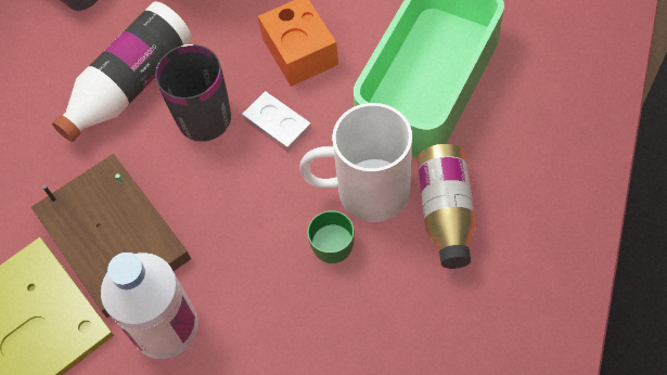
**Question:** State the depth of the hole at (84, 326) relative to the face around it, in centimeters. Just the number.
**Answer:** 0.5

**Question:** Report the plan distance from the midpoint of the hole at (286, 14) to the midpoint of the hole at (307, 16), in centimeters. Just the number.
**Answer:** 2.5

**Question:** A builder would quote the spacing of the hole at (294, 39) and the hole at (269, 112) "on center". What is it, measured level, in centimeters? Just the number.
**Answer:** 8.2

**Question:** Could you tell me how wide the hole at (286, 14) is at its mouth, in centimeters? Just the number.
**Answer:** 1.8

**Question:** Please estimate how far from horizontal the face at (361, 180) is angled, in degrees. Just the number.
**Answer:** 90

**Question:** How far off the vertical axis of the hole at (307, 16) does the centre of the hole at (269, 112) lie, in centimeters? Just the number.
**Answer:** 11.7

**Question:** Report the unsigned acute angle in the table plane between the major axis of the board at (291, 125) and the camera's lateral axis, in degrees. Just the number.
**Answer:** 41

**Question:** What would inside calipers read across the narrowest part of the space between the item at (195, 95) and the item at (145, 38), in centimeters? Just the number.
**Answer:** 3.9

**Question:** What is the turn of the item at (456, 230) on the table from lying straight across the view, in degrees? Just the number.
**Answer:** 86

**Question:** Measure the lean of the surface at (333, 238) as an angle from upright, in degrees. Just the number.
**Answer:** 90

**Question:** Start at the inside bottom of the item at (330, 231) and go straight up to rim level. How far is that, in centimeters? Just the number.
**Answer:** 2.9

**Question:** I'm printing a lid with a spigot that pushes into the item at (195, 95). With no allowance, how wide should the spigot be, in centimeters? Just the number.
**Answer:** 6.7

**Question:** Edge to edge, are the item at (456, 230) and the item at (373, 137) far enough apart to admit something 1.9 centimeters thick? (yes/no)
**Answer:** no

